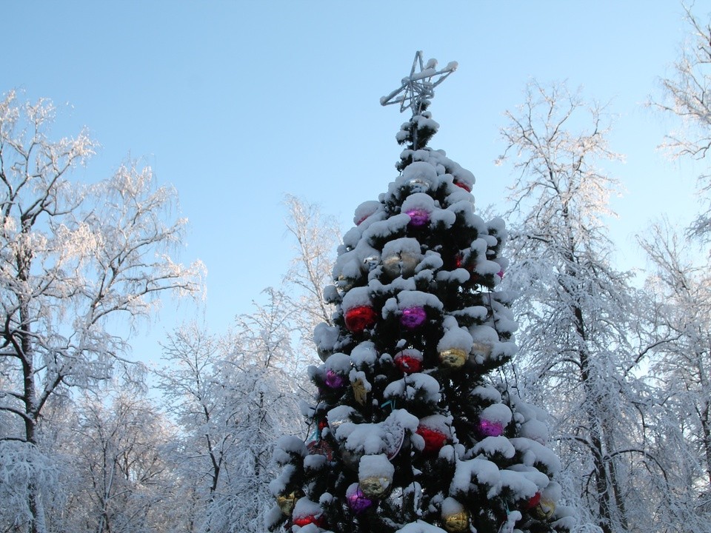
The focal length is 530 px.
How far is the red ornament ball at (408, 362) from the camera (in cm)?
268.8
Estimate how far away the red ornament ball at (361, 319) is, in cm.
282.8
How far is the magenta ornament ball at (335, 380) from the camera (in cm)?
291.2
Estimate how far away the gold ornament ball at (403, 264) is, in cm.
286.3
